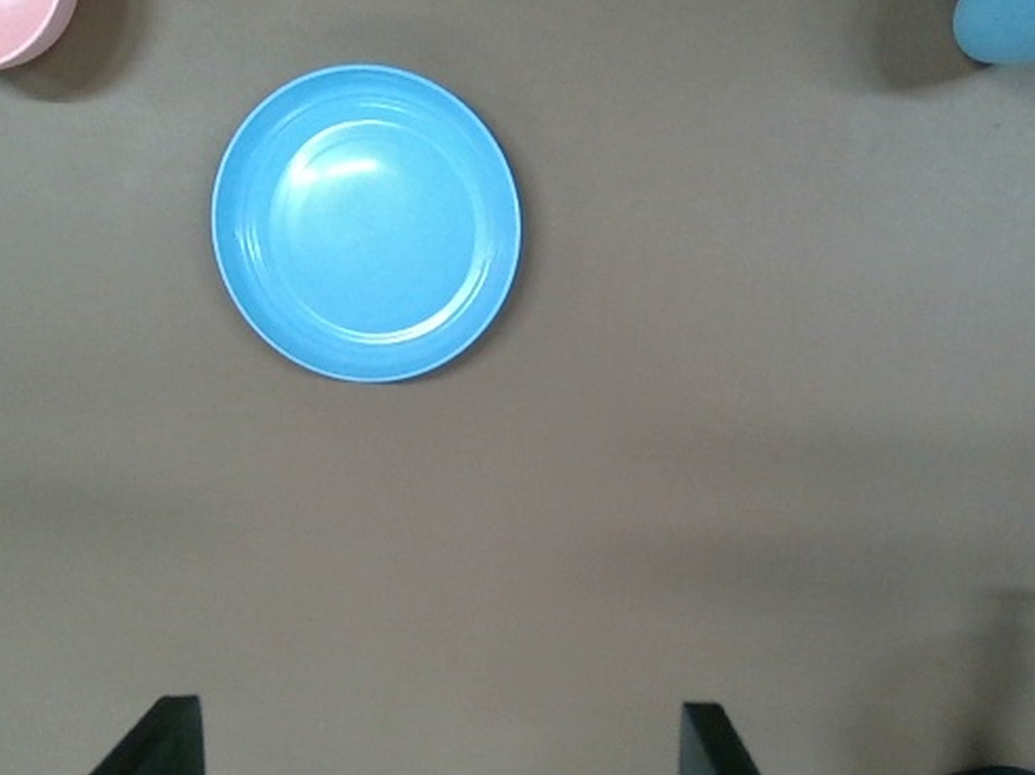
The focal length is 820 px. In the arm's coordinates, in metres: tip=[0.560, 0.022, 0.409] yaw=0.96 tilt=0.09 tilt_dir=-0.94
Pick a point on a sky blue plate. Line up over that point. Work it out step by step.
Sky blue plate: at (366, 223)
Going straight down, the gripper lands at: (497, 395)
Gap right in the picture ~ -0.085 m
Gap up in the picture ~ 0.118 m
Picture right, in the arm's axes = (cos(yaw), sin(yaw)) = (cos(0.96), sin(0.96)) = (0.574, 0.819)
Picture up, in the arm's axes = (-sin(yaw), cos(yaw)) = (-0.819, 0.574)
Move = gap right * picture right + gap up * picture up = -0.085 * (0.574, 0.819) + 0.118 * (-0.819, 0.574) = (-0.145, -0.002) m
New position = tip + move = (0.560, 0.022) + (-0.145, -0.002) = (0.415, 0.020) m
Distance to move = sqrt((-0.145)**2 + (-0.002)**2) = 0.145 m
Lined up before moving (within 0.02 m)? 0.145 >= 0.02, so no
